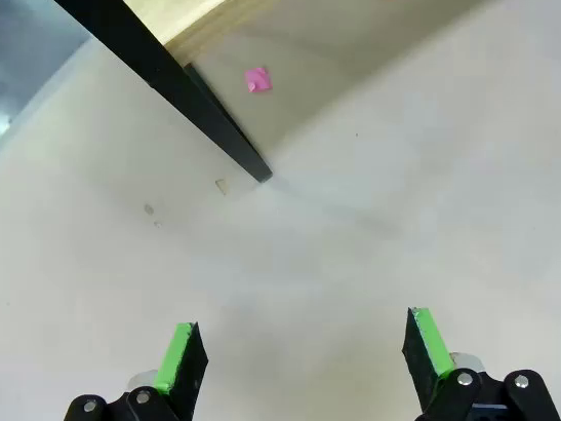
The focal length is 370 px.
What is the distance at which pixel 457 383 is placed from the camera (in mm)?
87

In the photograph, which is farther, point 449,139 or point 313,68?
point 313,68

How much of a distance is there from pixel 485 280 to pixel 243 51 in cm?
24.0

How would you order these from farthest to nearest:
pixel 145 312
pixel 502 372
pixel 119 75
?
1. pixel 119 75
2. pixel 145 312
3. pixel 502 372

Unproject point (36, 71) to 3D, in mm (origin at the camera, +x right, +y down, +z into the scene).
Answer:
(-1194, -686, 1460)

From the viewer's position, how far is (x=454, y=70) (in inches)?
9.34

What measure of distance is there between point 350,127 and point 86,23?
198 mm

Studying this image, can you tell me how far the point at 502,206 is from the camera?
0.22 metres

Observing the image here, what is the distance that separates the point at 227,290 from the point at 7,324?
238mm

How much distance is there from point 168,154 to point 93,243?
0.309ft

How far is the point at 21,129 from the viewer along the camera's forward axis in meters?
0.31

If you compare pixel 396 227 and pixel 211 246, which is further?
pixel 211 246

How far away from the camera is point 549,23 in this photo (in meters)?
0.23

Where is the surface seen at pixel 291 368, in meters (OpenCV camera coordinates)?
(0.008, 0.103, 0.230)

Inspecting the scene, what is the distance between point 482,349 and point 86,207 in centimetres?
31.4

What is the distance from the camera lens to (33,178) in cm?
29.5

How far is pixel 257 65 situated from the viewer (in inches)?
10.47

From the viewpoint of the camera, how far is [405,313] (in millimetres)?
222

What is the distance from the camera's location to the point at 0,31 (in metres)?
1.60

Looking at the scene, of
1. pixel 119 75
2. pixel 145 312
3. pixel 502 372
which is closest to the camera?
pixel 502 372

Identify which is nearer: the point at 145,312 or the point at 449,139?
the point at 449,139

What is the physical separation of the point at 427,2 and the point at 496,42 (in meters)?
0.06

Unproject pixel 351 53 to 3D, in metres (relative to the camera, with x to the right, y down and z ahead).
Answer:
(0.052, -0.115, 0.254)
